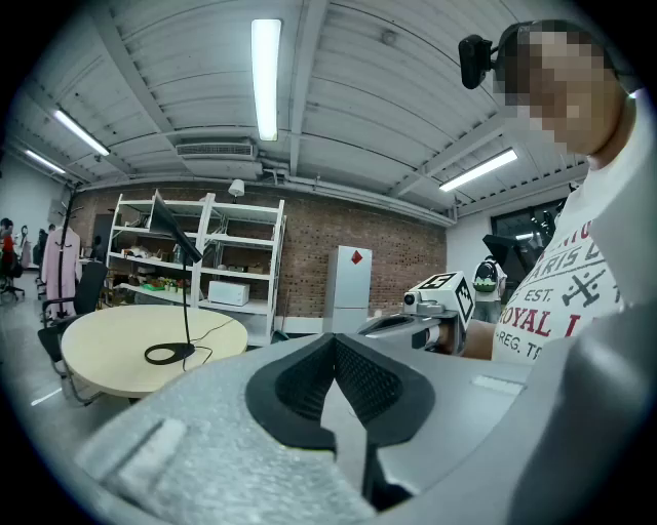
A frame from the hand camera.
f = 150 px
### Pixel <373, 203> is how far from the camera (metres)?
2.645 metres

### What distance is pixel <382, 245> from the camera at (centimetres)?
283.2 centimetres

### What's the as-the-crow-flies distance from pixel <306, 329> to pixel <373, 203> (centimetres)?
247.6 centimetres

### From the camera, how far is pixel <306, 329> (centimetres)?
242.4 centimetres

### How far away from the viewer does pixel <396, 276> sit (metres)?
2.854 metres

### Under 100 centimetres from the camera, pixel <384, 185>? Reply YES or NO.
NO

